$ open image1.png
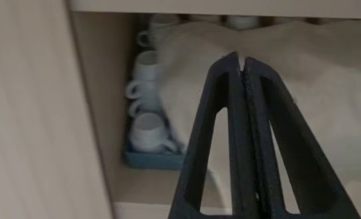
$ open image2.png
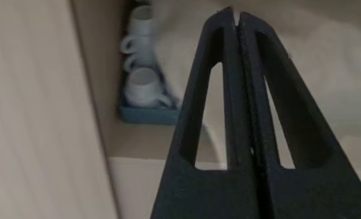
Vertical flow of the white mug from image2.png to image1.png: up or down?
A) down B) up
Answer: A
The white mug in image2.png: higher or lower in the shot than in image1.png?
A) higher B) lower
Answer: A
